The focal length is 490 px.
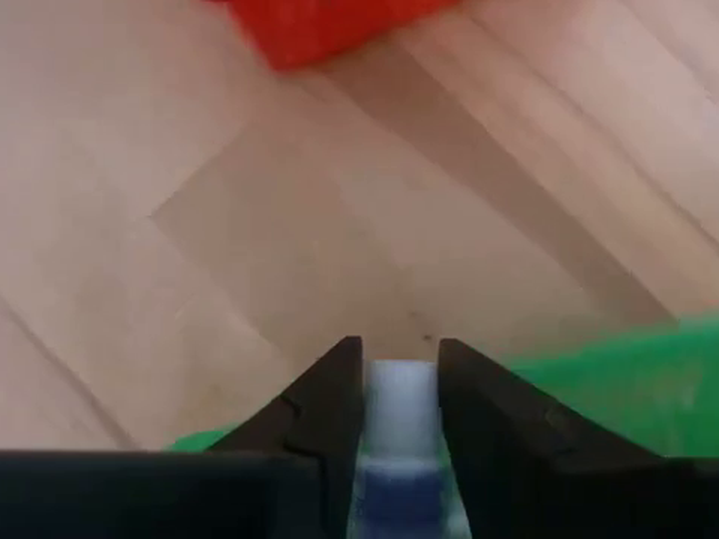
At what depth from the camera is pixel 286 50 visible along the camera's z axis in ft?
0.451

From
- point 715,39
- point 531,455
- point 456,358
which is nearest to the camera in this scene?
point 531,455

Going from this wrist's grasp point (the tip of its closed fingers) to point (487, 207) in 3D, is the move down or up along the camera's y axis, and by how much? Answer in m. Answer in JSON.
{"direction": "up", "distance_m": 0.038}

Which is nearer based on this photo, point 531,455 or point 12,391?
point 531,455

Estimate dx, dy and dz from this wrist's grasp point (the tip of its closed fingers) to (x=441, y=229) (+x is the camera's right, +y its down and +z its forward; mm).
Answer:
(13, -31, 38)

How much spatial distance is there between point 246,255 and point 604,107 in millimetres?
122

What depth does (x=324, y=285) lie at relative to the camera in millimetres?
144

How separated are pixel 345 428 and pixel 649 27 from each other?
0.544 ft

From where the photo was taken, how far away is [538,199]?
0.493ft

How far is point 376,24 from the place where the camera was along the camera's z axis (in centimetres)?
14.4

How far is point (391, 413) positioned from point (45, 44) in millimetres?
152

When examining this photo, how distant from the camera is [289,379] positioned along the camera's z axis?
0.140m

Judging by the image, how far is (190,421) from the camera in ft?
0.451

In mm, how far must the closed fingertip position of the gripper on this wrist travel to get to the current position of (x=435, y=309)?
38

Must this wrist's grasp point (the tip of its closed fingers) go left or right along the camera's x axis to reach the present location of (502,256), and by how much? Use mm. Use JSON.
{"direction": "right", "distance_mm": 32}

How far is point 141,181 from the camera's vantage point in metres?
0.145

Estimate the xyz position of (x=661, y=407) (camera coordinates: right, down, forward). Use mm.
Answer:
(91, 42, 145)

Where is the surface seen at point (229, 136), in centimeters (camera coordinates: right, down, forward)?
(-3.9, -4.0, 14.8)

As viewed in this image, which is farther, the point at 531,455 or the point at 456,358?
the point at 456,358

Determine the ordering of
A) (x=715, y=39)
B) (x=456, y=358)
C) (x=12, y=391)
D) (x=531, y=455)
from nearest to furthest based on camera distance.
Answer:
1. (x=531, y=455)
2. (x=456, y=358)
3. (x=12, y=391)
4. (x=715, y=39)

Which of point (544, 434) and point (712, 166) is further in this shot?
point (712, 166)

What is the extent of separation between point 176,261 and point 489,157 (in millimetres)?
100

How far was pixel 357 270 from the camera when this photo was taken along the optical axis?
5.69 inches

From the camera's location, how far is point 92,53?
150 millimetres

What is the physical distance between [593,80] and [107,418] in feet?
0.591

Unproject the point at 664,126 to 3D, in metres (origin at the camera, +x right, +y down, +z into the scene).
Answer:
(0.098, -0.046, 0.155)
